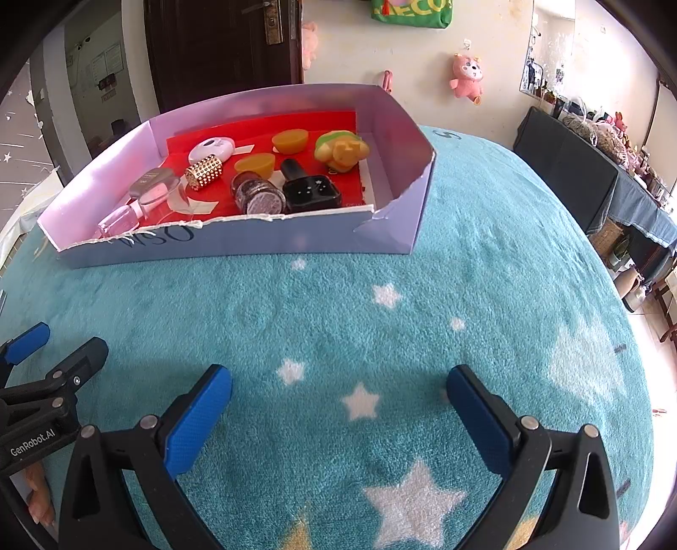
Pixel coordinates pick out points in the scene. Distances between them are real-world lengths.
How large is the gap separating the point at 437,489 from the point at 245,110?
1.225 ft

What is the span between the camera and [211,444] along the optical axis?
8.9cm

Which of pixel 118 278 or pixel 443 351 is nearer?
pixel 443 351

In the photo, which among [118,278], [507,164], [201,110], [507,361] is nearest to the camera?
[507,361]

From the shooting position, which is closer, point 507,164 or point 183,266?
point 183,266

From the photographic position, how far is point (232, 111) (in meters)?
0.238

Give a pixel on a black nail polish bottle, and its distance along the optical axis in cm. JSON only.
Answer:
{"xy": [309, 191], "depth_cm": 15.6}

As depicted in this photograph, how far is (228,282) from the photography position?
141 mm

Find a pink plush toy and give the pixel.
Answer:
[466, 76]

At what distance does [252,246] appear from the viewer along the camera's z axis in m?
0.141

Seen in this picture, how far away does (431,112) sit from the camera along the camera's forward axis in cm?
95.1

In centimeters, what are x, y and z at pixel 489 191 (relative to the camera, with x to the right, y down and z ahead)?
(14.6, -9.9, 20.8)

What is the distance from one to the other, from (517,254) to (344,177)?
0.152m

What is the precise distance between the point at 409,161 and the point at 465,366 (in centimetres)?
11.9

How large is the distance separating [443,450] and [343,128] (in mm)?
311

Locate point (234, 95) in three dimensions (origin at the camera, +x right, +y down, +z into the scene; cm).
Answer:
(-12.4, -23.5, 22.3)

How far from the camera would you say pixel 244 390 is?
10.5 cm

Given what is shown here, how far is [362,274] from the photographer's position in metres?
0.144

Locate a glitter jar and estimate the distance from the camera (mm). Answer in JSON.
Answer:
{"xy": [257, 196], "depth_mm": 147}

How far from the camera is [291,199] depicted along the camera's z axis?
0.497ft
